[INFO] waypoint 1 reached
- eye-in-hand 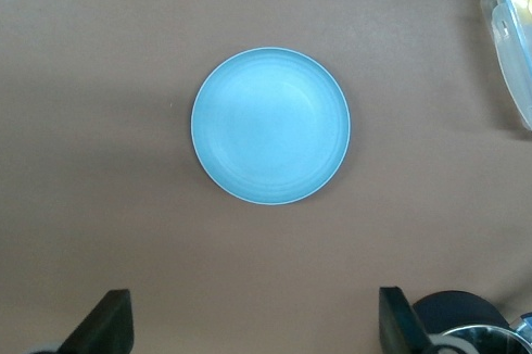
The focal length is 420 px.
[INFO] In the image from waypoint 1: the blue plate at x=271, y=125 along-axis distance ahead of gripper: 385 millimetres.
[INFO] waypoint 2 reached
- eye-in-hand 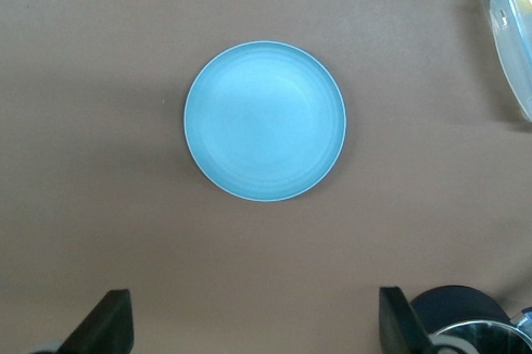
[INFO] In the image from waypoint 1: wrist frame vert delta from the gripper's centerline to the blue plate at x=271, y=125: Up: 35 millimetres.
